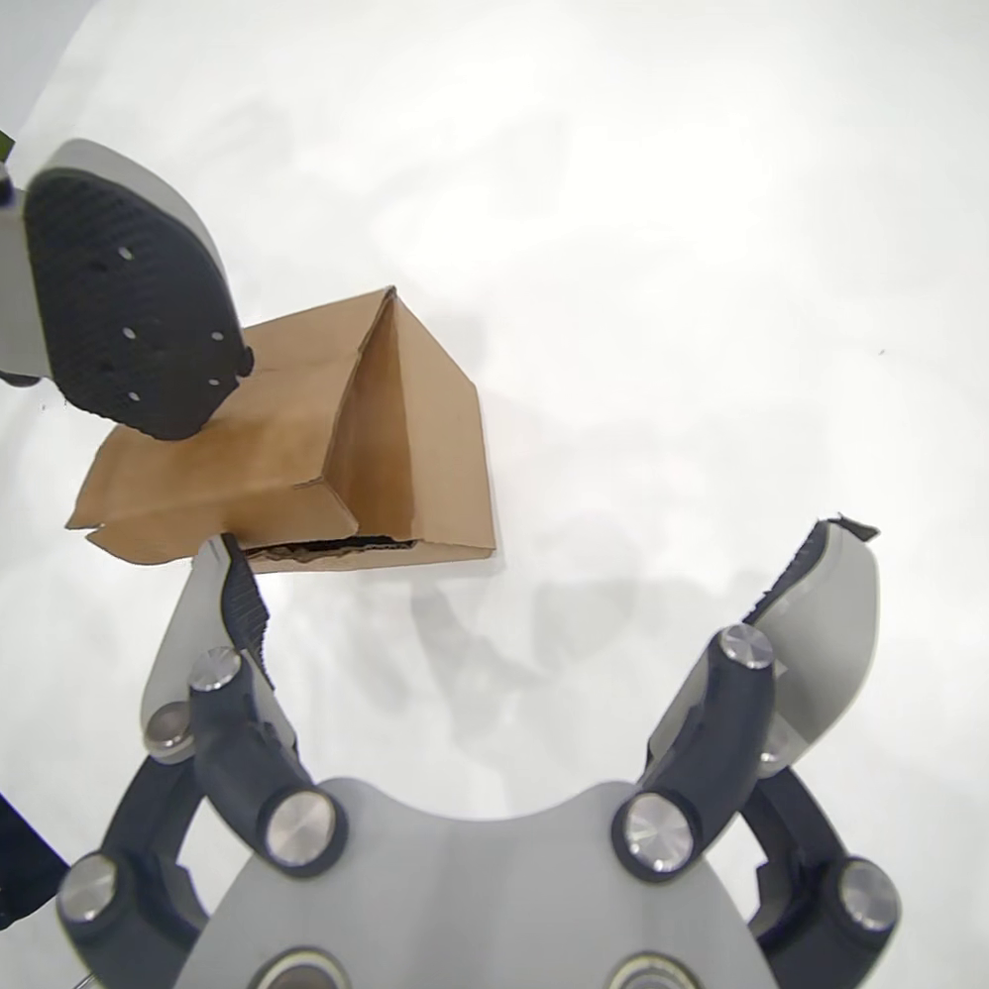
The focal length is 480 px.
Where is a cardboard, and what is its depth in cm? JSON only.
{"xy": [384, 404], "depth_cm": 13.7}
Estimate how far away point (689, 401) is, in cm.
20.2
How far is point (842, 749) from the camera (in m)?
0.172
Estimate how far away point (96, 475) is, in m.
0.137
